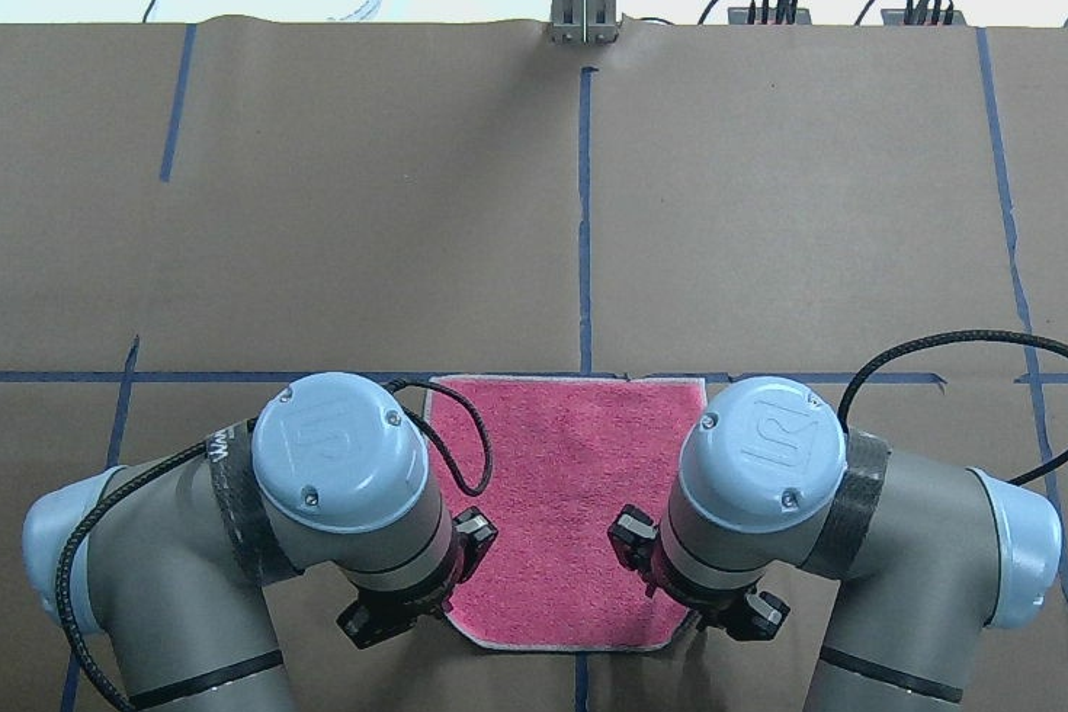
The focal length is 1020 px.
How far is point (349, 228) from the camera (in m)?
0.945
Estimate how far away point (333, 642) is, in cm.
81.1
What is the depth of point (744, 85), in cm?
102.0
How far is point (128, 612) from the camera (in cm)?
48.4
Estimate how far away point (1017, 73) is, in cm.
102.1
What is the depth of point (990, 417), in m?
0.890
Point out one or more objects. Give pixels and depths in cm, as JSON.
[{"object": "aluminium frame post", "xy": [583, 9], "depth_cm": 99.1}]
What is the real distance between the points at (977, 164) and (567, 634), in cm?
60.5
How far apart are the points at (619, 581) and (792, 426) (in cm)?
36.2
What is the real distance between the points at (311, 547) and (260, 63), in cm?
71.7
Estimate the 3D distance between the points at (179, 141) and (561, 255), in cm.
39.0
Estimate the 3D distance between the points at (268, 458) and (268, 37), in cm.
73.1
